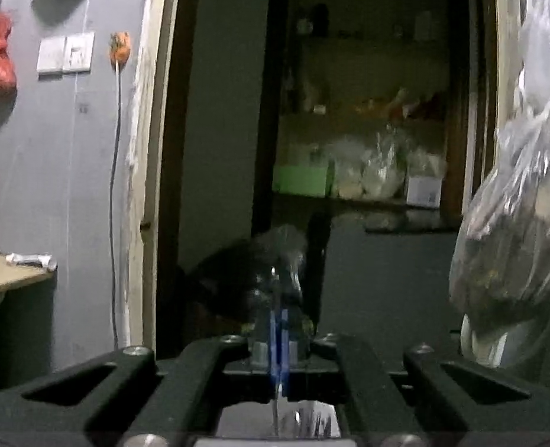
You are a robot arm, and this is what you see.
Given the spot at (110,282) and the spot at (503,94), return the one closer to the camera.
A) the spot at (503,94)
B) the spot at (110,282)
A
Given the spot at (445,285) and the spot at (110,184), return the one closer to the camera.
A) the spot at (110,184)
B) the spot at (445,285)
A
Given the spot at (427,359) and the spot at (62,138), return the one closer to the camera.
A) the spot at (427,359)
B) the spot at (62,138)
A
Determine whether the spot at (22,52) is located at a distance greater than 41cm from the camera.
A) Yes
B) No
A
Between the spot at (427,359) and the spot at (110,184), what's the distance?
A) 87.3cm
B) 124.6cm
A
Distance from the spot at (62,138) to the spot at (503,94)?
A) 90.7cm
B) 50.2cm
A
